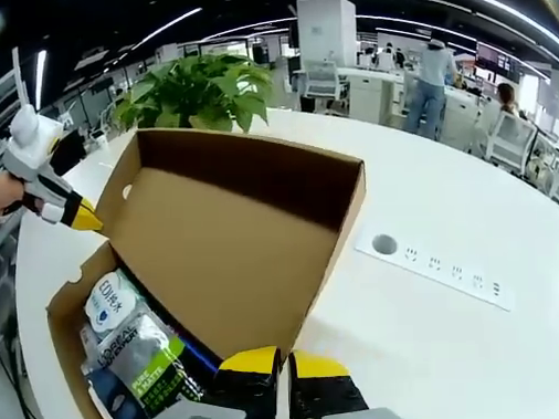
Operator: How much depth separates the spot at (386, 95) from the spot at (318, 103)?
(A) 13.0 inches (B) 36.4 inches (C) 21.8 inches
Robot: (C) 21.8 inches
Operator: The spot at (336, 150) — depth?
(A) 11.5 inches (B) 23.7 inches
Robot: (B) 23.7 inches
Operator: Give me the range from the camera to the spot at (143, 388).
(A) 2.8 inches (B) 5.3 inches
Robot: (B) 5.3 inches
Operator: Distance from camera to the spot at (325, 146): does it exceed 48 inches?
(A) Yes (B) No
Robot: (B) No
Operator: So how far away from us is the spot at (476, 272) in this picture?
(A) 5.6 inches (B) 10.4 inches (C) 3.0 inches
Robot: (B) 10.4 inches
